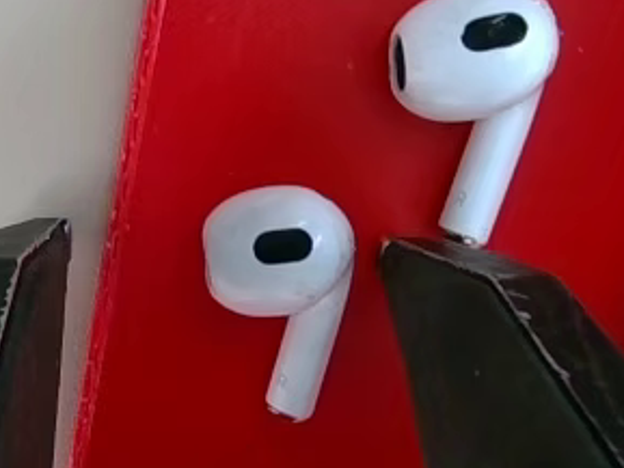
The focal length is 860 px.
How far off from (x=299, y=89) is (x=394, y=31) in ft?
0.042

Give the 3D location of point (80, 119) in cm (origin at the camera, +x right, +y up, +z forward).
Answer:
(-2.8, 1.4, 10.1)

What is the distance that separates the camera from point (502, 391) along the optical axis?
3.37 inches

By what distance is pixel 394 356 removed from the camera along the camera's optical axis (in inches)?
4.59

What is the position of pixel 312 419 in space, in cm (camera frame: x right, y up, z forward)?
(0.0, -2.5, 11.6)

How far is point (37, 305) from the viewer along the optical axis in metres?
0.089

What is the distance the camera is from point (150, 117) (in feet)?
0.333

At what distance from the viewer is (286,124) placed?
0.105 metres

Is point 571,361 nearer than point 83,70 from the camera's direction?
Yes

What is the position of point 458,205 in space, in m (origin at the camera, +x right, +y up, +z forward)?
(0.017, 0.004, 0.108)

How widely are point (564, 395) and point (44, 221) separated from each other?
6.2 cm

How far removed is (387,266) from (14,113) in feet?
0.165

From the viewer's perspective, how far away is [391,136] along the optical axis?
10.8 centimetres

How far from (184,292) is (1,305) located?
3.0cm

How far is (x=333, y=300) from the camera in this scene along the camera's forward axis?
106 millimetres

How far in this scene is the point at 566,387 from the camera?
7.5 centimetres

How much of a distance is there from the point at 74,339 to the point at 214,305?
1.9cm

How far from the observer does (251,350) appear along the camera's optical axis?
0.112m

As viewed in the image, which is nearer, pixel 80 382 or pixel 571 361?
pixel 571 361
